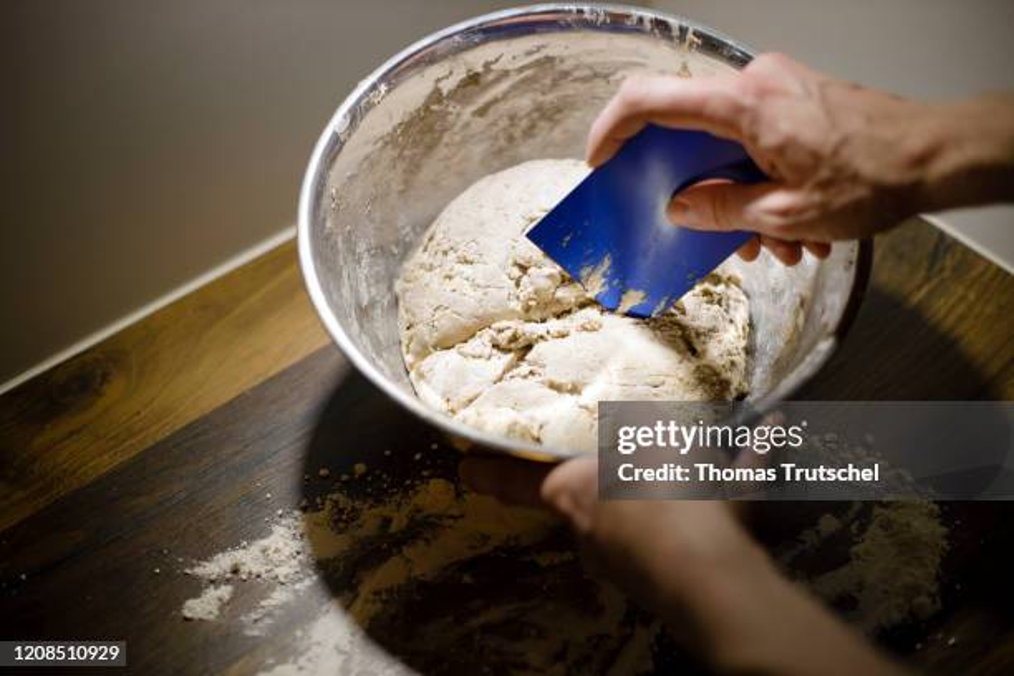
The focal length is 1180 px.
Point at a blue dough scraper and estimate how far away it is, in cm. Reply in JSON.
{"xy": [638, 222], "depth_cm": 63.5}
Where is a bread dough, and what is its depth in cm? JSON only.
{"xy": [547, 322], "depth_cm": 67.4}
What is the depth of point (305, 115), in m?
0.777
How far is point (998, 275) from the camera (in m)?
0.740
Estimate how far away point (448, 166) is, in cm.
73.4
